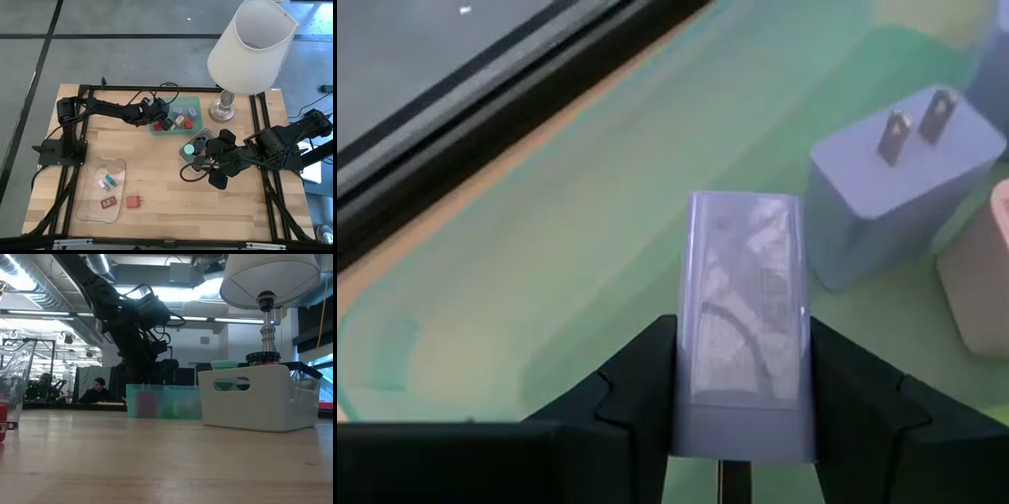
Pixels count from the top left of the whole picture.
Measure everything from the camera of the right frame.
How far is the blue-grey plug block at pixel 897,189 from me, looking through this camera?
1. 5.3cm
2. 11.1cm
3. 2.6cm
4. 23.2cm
2
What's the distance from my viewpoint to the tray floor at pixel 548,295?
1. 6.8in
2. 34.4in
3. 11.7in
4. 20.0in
1
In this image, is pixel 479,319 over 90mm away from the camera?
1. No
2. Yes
2
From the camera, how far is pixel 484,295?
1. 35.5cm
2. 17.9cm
2
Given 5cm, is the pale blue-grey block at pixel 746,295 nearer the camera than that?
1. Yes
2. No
2
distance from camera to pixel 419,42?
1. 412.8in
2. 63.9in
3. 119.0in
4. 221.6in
2
